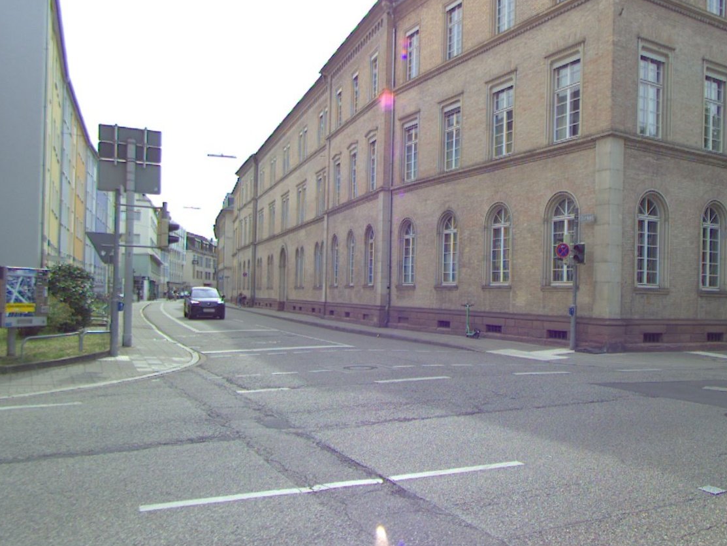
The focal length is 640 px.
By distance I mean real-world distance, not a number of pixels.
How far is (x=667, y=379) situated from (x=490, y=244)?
11.9 m

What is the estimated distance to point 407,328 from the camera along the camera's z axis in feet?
81.2

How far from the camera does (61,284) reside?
17451mm

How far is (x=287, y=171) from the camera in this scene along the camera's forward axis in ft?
159

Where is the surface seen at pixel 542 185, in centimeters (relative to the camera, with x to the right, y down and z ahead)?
(564, -265, 2003)

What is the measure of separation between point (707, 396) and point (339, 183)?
26.9 m

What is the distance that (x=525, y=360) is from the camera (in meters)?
14.2

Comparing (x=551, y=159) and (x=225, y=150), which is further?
(x=225, y=150)

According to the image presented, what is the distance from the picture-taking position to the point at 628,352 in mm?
16706

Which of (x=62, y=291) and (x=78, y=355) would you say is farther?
(x=62, y=291)

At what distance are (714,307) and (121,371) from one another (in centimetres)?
1782

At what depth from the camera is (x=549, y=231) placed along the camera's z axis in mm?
20077

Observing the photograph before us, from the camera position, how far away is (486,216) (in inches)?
894

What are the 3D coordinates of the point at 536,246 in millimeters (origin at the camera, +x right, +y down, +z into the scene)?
(5509, -811, 20216)

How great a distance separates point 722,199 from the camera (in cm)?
2044

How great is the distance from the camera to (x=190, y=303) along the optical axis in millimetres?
34123

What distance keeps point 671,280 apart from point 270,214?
40209 millimetres

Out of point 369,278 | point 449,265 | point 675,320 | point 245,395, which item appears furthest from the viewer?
point 369,278

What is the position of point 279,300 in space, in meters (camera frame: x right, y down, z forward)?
(-6.56, 2.10, 51.14)

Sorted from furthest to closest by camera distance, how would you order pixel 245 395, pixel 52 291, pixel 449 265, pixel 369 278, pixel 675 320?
pixel 369 278, pixel 449 265, pixel 675 320, pixel 52 291, pixel 245 395

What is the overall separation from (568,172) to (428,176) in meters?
7.58

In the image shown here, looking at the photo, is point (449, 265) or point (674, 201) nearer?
point (674, 201)

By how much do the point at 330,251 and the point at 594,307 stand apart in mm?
20361
